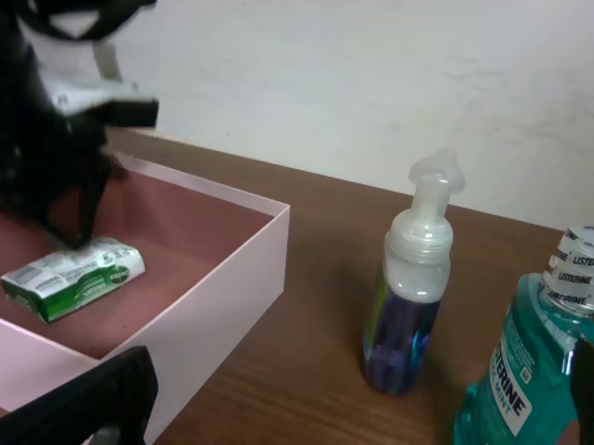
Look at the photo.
In this picture, the packet is left of the gripper or right? left
From the tips of the fingers, how far forward along the approach axis is the spray bottle? 0.137 m
Exercise: find the lateral displacement from the fingertips to the spray bottle. 0.042 m right
how far do the fingers have to go forward to get to the packet 0.191 m
